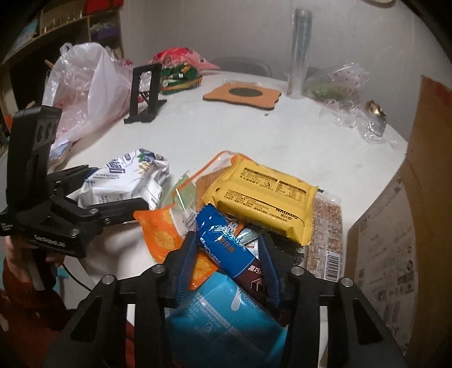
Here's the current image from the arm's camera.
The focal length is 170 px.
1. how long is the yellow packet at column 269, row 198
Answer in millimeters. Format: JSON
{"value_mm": 93}
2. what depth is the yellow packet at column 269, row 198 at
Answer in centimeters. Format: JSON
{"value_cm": 14.4}
